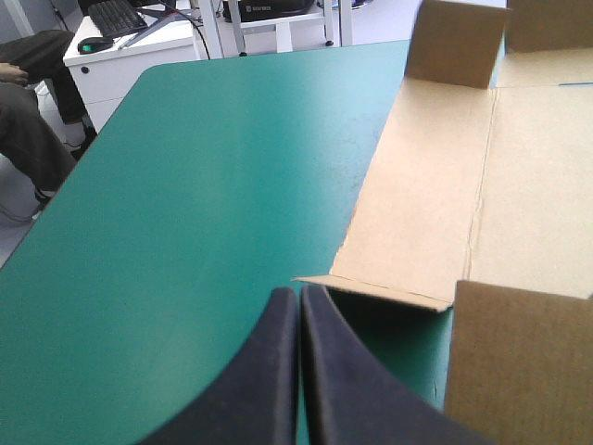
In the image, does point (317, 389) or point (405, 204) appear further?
point (405, 204)

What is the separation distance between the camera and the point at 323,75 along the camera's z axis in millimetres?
607

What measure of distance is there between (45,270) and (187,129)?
226 mm

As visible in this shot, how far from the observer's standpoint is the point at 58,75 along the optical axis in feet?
5.104

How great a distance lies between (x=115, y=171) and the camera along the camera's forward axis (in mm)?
486

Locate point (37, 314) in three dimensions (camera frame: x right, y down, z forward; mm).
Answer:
(-190, 86, 344)

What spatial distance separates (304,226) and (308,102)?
22.0 cm

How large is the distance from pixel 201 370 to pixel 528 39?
0.441 metres

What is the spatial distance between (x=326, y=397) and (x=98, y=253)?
361 mm

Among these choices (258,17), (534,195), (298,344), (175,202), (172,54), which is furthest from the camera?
(258,17)

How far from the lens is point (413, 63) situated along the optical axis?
17.86 inches

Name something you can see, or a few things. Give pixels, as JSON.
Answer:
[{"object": "raised wall", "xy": [523, 362]}]

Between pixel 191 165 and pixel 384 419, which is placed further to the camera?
pixel 191 165

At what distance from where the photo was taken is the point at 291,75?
0.619 meters

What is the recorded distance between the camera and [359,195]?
0.383 meters

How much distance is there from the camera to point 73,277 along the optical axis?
1.212 ft

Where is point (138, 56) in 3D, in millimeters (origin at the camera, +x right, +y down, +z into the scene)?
(-455, -424, 1363)

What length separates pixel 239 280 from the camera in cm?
34.5
